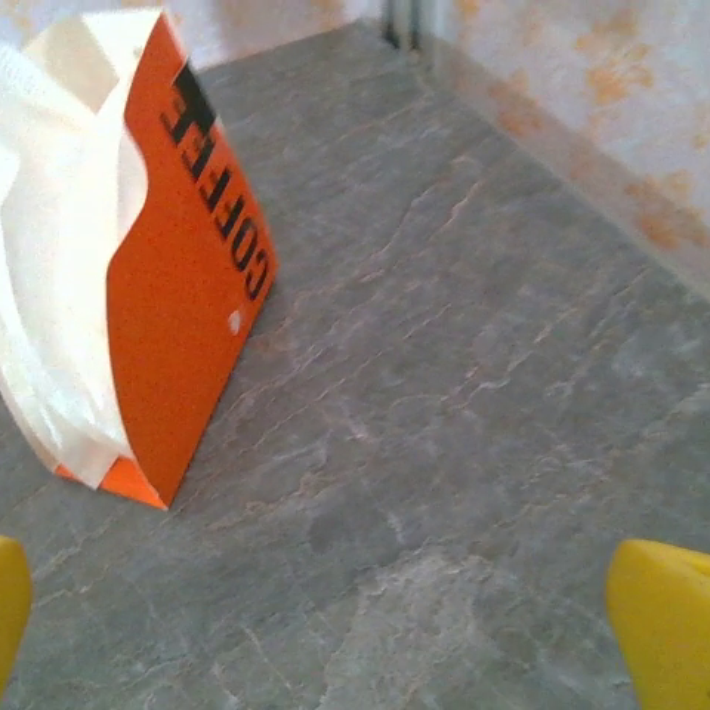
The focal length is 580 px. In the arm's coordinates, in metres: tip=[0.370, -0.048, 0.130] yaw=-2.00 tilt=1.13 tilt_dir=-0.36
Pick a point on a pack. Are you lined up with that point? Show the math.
Pack: at (185, 281)
Spot straight below the gripper: (367, 683)
Error right in the picture ≈ -0.056 m
Error up in the picture ≈ 0.121 m
Picture right, in the arm's axes = (cos(yaw), sin(yaw)) = (cos(-2.00), sin(-2.00)) = (-0.416, -0.909)
Picture up, in the arm's axes = (-sin(yaw), cos(yaw)) = (0.909, -0.416)
Move = error right * picture right + error up * picture up = -0.056 * (-0.416, -0.909) + 0.121 * (0.909, -0.416) = (0.133, 0.001) m
Target = tip + move = (0.370, -0.048) + (0.133, 0.001) = (0.503, -0.047) m
Length of the move = sqrt(0.133^2 + 0.001^2) = 0.133 m
Lined up (within 0.02 m)? 0.133 >= 0.02, so no
